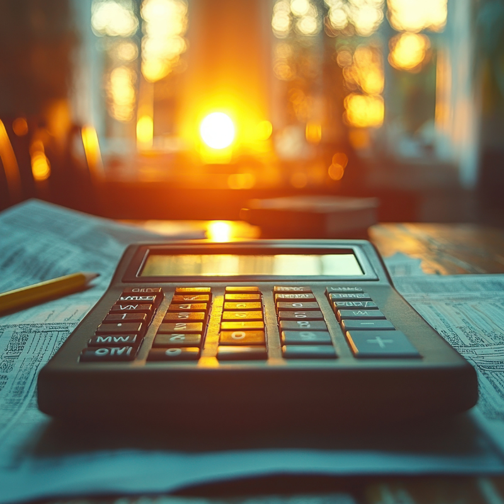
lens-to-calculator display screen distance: 34.9 cm
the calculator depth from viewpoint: 23.6 cm
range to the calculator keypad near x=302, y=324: 25.1 cm
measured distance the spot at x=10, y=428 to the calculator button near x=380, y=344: 10.8 cm
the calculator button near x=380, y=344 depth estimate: 23.2 cm
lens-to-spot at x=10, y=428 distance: 22.2 cm
